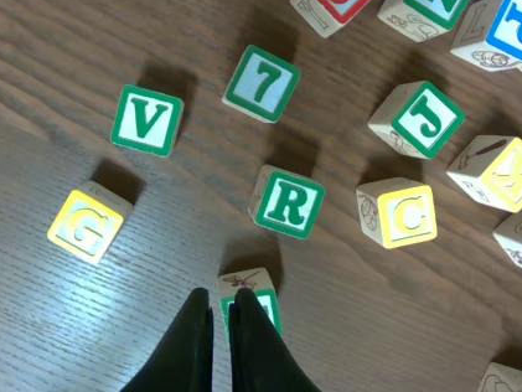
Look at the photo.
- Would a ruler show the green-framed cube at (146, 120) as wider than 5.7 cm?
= No
